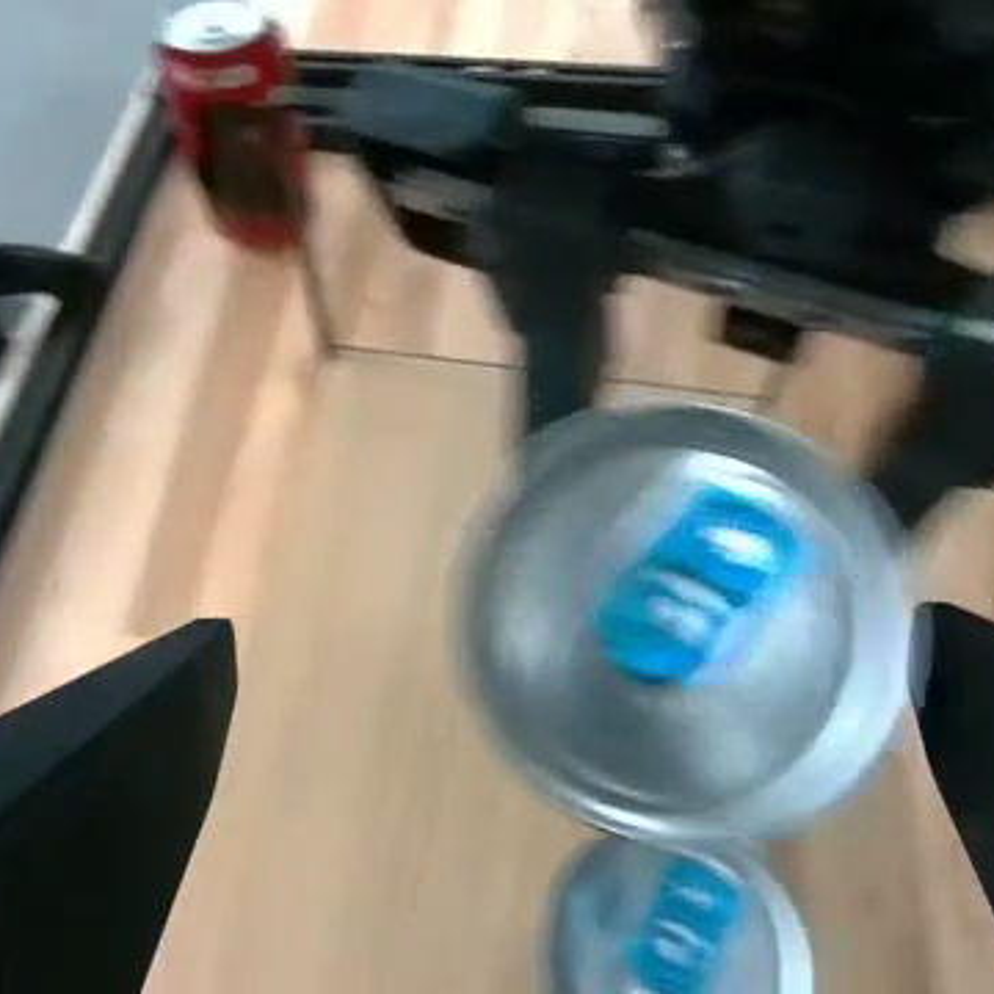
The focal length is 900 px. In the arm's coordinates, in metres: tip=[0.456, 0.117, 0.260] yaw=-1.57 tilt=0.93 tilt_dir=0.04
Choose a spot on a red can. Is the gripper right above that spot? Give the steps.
Red can: pixel (219, 45)
Spot straight below the gripper: (549, 665)
Error right in the image: about -0.135 m
Error up in the image: about 0.363 m
Image right, in the arm's axes = (cos(yaw), sin(yaw)) = (cos(-1.57), sin(-1.57)) = (0.001, -1.000)
Image up, in the arm's axes = (-sin(yaw), cos(yaw)) = (1.000, 0.001)
Move = error right * image right + error up * image up = -0.135 * (0.001, -1.000) + 0.363 * (1.000, 0.001) = (0.363, 0.135) m
New position = tip + move = (0.456, 0.117) + (0.363, 0.135) = (0.819, 0.252) m
Length of the move = sqrt(0.363^2 + 0.135^2) = 0.387 m
Lined up (within 0.02 m)? 0.387 >= 0.02, so no
